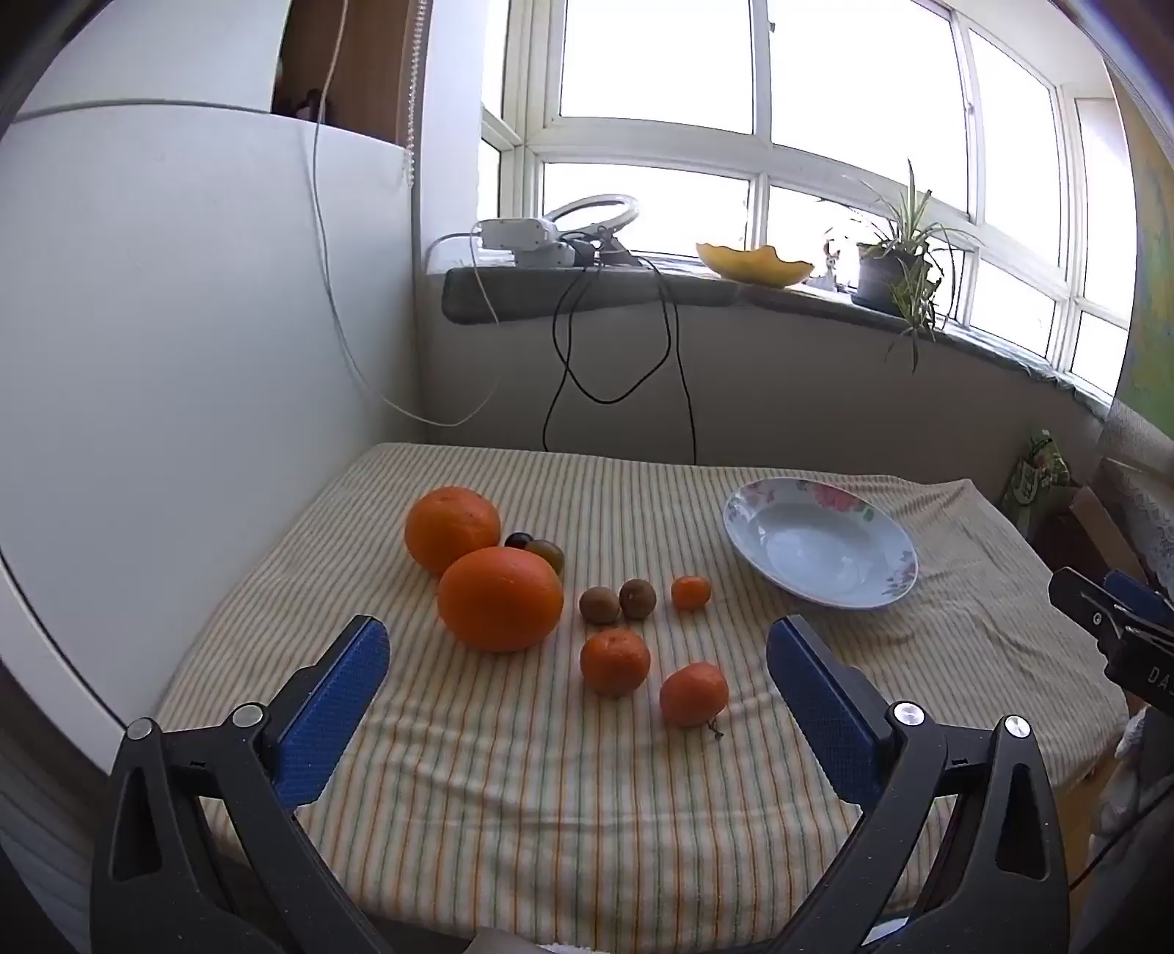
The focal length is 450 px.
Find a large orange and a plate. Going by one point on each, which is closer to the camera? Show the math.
Large orange: at (499, 597), depth ~ 24.4 cm
Plate: at (813, 538), depth ~ 36.6 cm
Comparison: 24.4 < 36.6
Closer: large orange
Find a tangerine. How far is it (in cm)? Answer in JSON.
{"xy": [613, 660], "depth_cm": 23.0}
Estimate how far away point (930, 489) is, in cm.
44.4
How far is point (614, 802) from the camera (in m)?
0.180
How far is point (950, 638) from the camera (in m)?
0.253
